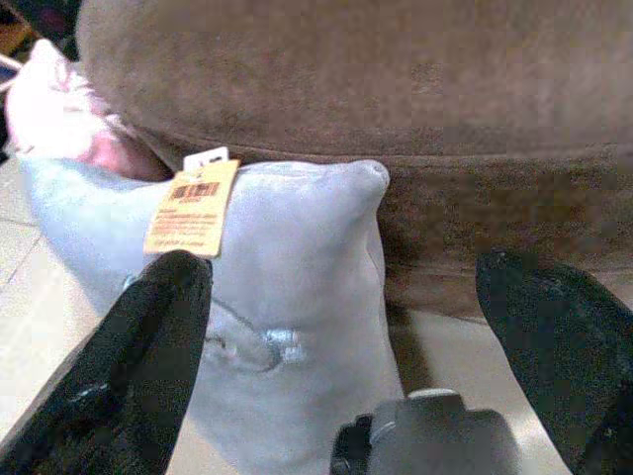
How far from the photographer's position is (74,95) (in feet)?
1.145

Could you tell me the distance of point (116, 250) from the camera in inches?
8.24

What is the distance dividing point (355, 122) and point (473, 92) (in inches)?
2.23

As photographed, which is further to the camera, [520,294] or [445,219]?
[445,219]

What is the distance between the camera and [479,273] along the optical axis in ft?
0.338

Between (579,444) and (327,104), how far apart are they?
17.9cm

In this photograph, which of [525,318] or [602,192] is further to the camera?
[602,192]

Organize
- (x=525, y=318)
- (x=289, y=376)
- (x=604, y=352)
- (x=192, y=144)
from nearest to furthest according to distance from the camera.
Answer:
(x=604, y=352), (x=525, y=318), (x=289, y=376), (x=192, y=144)

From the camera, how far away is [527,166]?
0.590 feet

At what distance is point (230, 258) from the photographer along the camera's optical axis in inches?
7.01

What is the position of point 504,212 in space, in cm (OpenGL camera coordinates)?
(10.0, 1.2, -21.2)

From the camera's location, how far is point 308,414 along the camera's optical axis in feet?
0.785

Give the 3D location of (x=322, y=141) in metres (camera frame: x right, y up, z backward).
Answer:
(0.003, 0.051, -0.215)

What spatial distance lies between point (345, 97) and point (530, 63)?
8.4cm

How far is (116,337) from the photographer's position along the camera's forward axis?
6.3 cm

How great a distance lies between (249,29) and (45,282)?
766 mm

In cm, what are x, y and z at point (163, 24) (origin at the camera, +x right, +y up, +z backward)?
(-10.9, 15.0, -28.0)

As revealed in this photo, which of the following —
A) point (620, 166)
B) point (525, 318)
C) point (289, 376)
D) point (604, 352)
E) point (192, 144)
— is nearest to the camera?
point (604, 352)

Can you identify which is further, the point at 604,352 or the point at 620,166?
the point at 620,166

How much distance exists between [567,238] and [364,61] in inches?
5.75

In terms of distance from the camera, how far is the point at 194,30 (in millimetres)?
260

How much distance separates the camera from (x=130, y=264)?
8.09 inches

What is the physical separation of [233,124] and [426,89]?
4.66 inches
